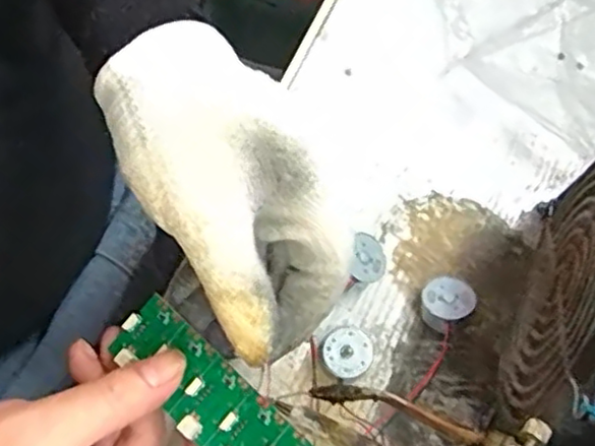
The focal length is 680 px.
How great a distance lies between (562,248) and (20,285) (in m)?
0.30

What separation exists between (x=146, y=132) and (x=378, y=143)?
14.3 cm

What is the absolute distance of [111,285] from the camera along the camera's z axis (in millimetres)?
437

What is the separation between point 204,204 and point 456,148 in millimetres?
161

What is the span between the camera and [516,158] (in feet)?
1.15

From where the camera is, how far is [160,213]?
24.7 cm

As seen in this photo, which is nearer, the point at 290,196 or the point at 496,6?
the point at 290,196

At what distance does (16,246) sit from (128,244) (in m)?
0.07

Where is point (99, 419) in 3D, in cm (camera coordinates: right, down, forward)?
(-7.1, 7.0, 24.0)

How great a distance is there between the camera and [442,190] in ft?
1.13

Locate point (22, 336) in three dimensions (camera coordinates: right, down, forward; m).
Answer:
(-0.166, 0.069, 0.410)

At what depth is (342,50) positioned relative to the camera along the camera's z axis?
0.36 meters

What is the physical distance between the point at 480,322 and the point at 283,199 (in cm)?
13.4

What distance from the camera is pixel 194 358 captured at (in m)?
0.27

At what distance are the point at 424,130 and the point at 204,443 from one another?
0.629 feet

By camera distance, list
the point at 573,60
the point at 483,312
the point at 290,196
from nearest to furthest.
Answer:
the point at 290,196, the point at 483,312, the point at 573,60

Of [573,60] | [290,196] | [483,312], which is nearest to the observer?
[290,196]

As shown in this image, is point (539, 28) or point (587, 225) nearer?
point (587, 225)

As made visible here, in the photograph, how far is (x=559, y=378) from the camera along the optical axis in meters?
0.26

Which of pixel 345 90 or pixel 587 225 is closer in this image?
pixel 587 225

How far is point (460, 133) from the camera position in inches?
13.85

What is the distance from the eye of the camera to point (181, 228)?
0.24 metres

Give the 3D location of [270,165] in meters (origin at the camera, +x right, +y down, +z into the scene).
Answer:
(-0.010, -0.020, 0.242)
